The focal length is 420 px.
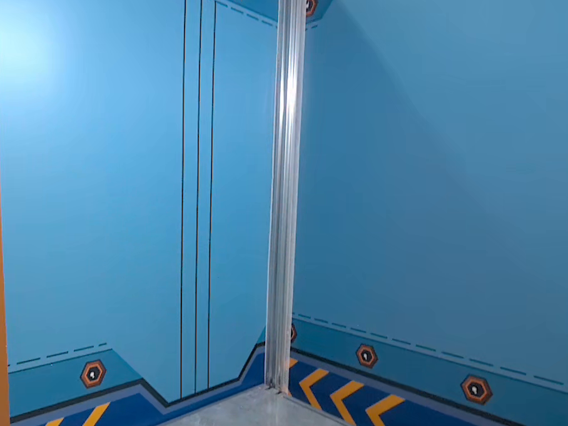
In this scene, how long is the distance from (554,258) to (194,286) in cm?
58.0

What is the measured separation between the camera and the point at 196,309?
0.81 meters

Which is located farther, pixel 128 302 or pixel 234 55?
pixel 234 55

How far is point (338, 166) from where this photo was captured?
90.2cm

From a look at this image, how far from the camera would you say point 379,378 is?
2.737 feet

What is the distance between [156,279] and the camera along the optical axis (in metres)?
0.73

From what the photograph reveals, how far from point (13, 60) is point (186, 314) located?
0.49 m

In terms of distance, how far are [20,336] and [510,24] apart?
85.2 cm

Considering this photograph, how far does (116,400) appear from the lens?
26.55 inches

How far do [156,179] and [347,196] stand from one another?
386mm

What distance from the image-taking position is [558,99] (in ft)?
2.25

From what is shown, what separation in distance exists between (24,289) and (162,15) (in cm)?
48.3

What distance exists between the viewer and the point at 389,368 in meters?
0.82

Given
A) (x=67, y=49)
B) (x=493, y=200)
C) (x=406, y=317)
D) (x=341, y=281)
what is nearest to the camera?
(x=67, y=49)

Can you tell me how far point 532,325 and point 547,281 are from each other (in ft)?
0.21

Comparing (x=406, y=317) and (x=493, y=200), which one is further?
(x=406, y=317)

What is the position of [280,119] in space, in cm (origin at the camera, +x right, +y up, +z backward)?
(-1.7, 18.9, -96.4)

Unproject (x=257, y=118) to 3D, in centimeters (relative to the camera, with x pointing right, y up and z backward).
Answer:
(-6.5, 18.5, -92.6)

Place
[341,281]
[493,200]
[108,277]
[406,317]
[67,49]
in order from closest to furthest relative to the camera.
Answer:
[67,49], [108,277], [493,200], [406,317], [341,281]

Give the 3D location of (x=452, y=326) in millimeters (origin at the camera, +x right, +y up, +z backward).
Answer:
(279, -185, -757)

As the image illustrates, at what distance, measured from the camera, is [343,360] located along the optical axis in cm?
88.3

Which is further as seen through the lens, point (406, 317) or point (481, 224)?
point (406, 317)

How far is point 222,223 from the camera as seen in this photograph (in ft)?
2.81
